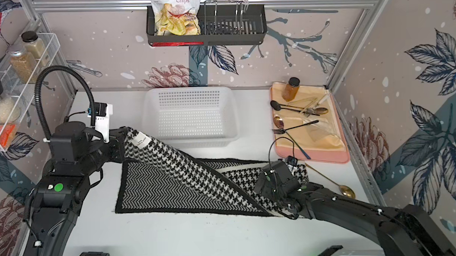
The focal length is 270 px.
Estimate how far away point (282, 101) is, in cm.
117.2
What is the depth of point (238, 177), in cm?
93.9
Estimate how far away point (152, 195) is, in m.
0.904
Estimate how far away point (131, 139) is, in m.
0.751
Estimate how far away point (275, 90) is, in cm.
120.6
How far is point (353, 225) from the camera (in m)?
0.522
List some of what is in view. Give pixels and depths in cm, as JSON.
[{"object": "amber bottle on tray", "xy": [290, 91], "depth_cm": 114.6}, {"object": "iridescent spoon on tray", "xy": [318, 109], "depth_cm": 113.1}, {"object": "copper spoon on tray", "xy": [277, 121], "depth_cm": 108.1}, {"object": "beige cutting board", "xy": [311, 119], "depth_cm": 111.1}, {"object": "black spoon on tray", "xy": [274, 105], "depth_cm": 115.0}]
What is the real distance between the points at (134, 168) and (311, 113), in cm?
74.8
